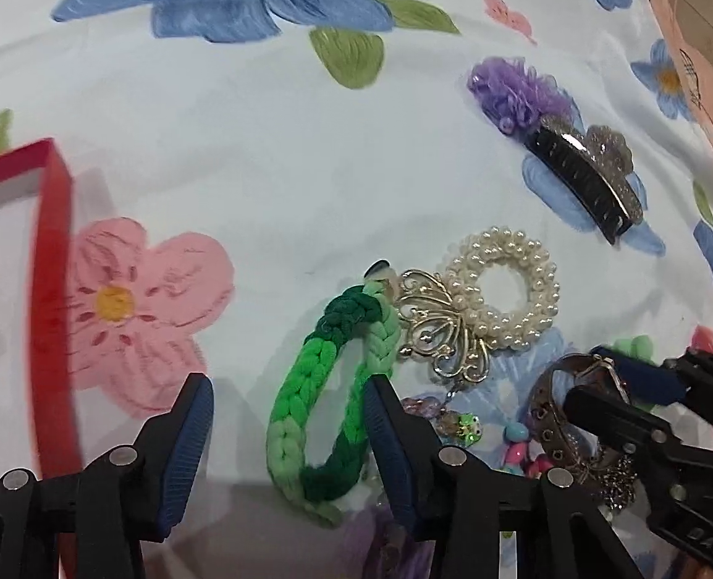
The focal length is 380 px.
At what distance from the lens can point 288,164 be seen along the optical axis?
160 millimetres

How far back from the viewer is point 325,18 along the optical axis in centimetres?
22.4

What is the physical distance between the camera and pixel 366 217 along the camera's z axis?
0.161 m

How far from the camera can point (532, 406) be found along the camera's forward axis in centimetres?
14.1

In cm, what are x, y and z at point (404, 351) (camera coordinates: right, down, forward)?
(1.8, 2.3, 14.0)

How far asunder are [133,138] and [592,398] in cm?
23.0

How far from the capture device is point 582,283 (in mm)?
185

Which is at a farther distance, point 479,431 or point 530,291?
point 530,291

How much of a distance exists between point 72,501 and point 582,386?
6.89 inches

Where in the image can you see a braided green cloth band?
(333, 393)

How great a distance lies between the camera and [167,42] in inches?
6.70

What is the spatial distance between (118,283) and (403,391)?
0.375ft

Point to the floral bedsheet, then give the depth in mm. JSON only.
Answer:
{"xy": [206, 146], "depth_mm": 152}

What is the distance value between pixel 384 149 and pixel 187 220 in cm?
10.1

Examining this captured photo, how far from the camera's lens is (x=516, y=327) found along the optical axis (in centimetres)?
15.3

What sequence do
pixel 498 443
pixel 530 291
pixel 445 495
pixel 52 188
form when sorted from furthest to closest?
pixel 530 291, pixel 498 443, pixel 52 188, pixel 445 495

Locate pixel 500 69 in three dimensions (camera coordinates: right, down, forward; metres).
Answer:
(0.108, -0.151, 0.223)

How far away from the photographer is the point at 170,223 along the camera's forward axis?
5.35 inches

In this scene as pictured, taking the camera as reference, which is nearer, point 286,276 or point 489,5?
point 286,276
